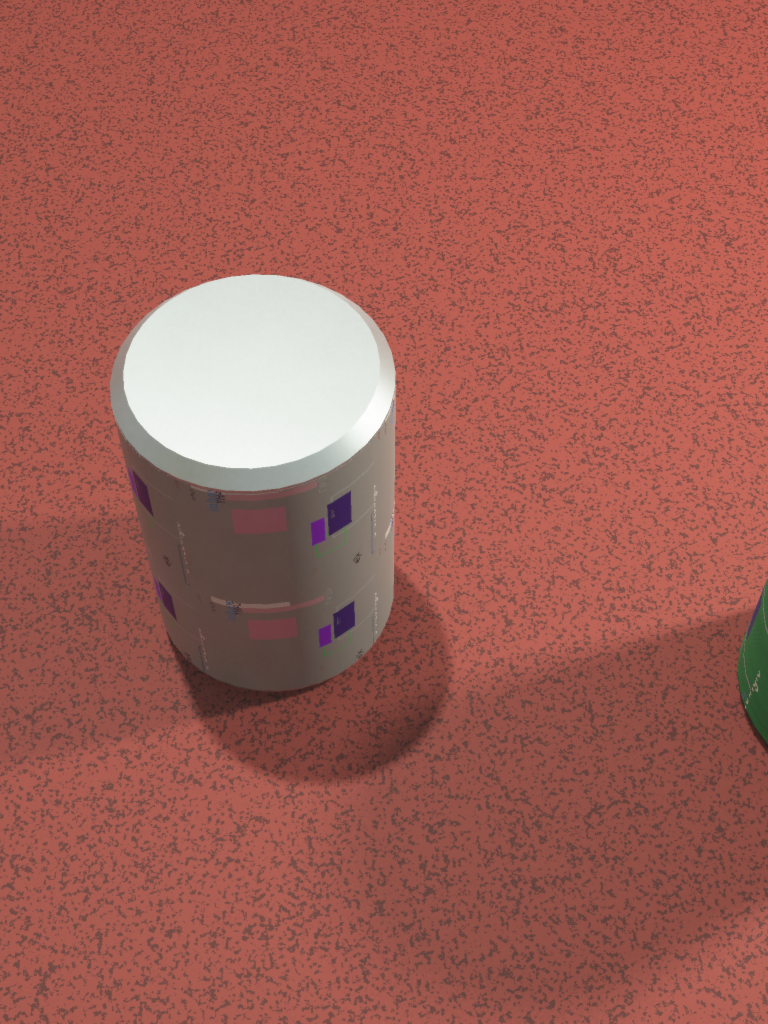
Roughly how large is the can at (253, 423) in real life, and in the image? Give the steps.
Real size ≈ 12.5 cm
Opposite edges: (253, 275), (253, 689)
Apparent size = 689 - 275 = 414 px
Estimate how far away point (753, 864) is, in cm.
41.1
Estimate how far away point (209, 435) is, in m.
0.361
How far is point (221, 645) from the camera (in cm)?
42.1
